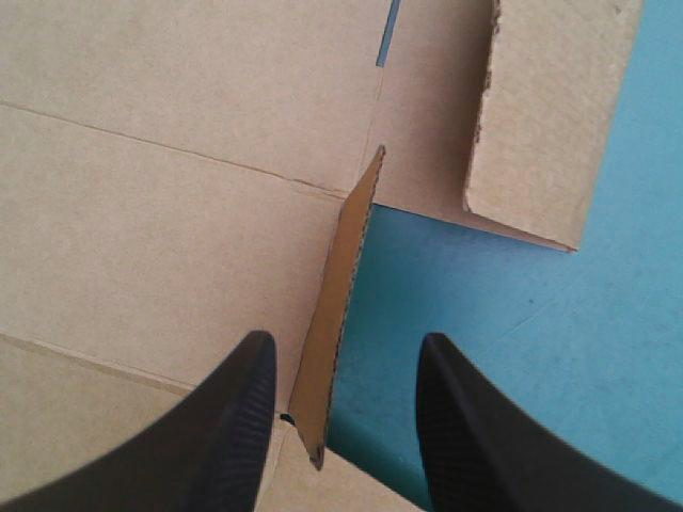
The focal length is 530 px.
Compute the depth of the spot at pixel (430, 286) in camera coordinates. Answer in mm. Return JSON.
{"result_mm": 237}
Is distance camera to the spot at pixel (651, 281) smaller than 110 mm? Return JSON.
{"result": false}
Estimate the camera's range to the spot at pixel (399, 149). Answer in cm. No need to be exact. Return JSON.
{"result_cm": 24}
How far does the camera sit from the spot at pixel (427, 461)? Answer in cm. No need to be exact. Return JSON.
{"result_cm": 11}
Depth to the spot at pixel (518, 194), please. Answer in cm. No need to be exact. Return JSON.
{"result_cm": 18}
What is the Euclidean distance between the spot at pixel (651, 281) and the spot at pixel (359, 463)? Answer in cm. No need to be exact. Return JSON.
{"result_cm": 15}
